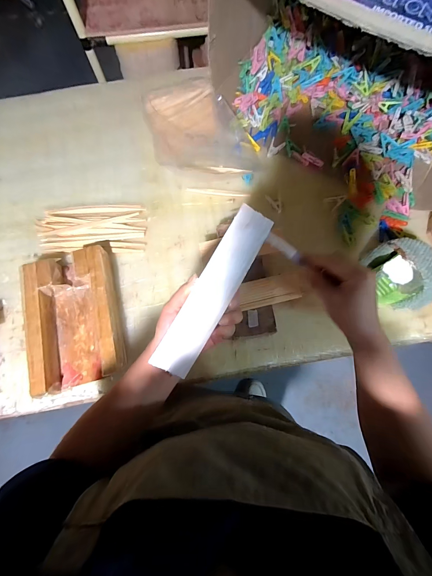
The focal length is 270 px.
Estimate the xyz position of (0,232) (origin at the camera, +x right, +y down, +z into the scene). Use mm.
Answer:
(-517, -132, 642)

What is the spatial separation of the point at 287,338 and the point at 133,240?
416 mm

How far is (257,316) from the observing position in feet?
1.70

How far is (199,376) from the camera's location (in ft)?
1.75

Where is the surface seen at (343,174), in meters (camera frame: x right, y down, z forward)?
(0.314, -0.280, 0.672)

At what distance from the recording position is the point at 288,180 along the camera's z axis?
67.4 cm

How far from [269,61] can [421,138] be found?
0.43m

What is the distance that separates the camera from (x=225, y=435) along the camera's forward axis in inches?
10.57

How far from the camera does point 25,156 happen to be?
707mm

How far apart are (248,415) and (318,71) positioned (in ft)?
2.85

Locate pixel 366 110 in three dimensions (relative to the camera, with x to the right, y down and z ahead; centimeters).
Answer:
(38.8, -45.8, 70.6)

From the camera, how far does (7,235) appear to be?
0.64 metres

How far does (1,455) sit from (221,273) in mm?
1876

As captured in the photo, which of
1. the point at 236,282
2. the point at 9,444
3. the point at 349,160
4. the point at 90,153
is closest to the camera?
the point at 236,282

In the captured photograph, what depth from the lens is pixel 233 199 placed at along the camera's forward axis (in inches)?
26.35

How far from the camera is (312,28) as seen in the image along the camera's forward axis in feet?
2.30

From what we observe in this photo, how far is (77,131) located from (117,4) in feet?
1.45

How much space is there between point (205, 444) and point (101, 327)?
352 millimetres

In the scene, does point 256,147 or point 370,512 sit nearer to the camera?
point 370,512

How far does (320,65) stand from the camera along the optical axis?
0.73 m

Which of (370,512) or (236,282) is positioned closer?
(370,512)

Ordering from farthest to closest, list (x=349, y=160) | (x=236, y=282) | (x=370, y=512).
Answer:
(x=349, y=160) → (x=236, y=282) → (x=370, y=512)

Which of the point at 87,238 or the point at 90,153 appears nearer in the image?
the point at 87,238
